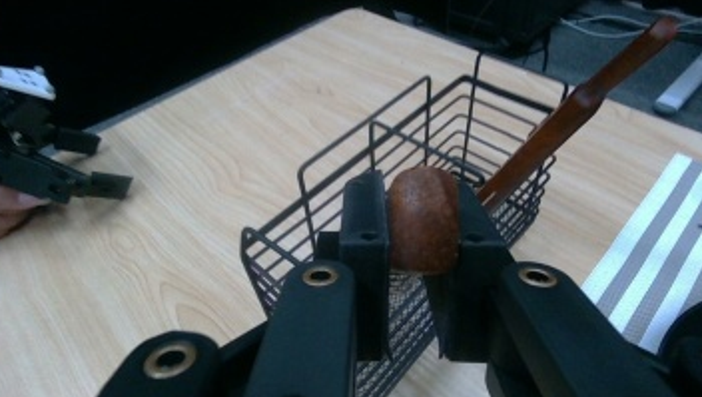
[request] I want to know how far the grey striped placemat at (679,240) is from the camera. Give it in centimeters.
[reply] It's roughly 34.9 cm from the lens.
[request] How much deeper does pixel (336,184) sit in the image than pixel (373,306)? Give it in centimeters.
[reply] I'd say 34.8 cm.
[request] Of pixel (491,266) and pixel (665,142), which is a longer way from the camera?
[reply] Probably pixel (665,142).
